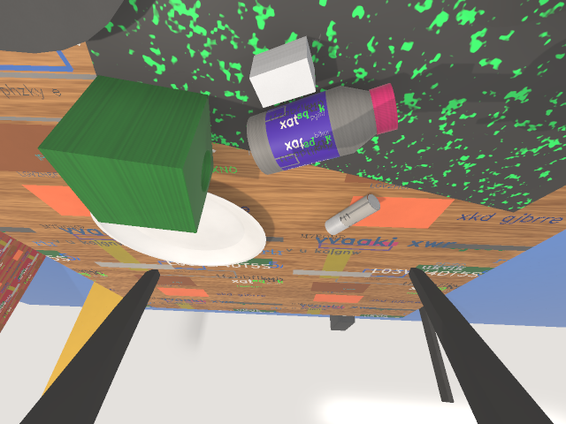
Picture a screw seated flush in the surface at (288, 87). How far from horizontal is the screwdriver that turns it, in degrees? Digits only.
90
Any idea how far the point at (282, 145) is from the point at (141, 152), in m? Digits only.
0.09
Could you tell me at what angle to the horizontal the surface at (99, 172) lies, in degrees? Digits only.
0
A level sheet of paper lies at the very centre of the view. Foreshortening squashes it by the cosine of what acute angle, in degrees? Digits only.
56
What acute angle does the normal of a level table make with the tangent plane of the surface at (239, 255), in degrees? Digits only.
59
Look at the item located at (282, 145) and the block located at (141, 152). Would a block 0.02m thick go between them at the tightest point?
yes
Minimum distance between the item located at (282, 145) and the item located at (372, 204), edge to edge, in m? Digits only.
0.09
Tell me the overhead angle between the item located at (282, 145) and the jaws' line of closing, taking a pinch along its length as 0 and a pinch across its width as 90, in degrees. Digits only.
22
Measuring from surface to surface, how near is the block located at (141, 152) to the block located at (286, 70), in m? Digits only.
0.05
